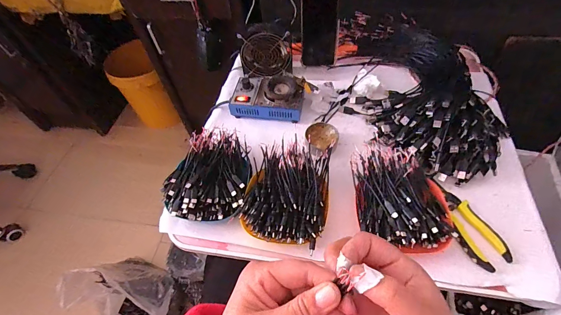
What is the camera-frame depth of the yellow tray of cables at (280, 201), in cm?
49.6
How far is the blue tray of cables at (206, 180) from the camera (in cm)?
52.9
